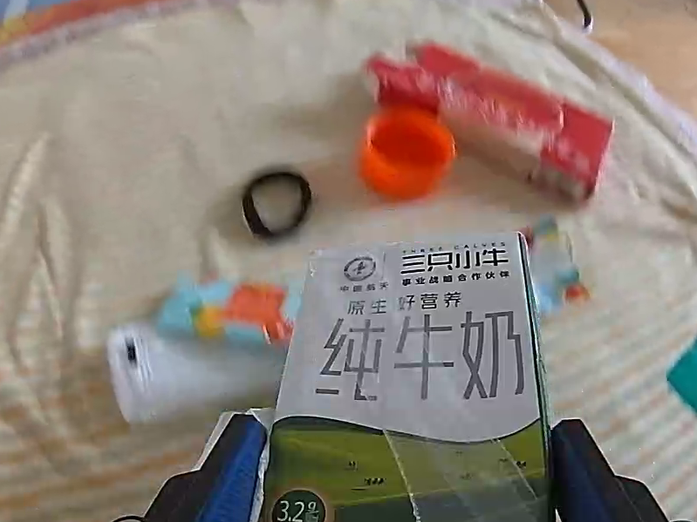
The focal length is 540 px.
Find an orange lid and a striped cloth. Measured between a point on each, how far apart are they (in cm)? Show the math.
Orange lid: pixel (407, 150), depth ≈ 28.2 cm
Striped cloth: pixel (39, 205), depth ≈ 23.0 cm
Gap across the image ≈ 19.3 cm
Depth gap = 28.2 − 23.0 = 5.2 cm
Total distance = √(gap across the image² + depth gap²) = √(19.3² + 5.2²) = 20.0 cm
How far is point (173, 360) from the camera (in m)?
0.183
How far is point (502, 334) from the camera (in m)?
0.119
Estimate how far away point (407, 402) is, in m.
0.109
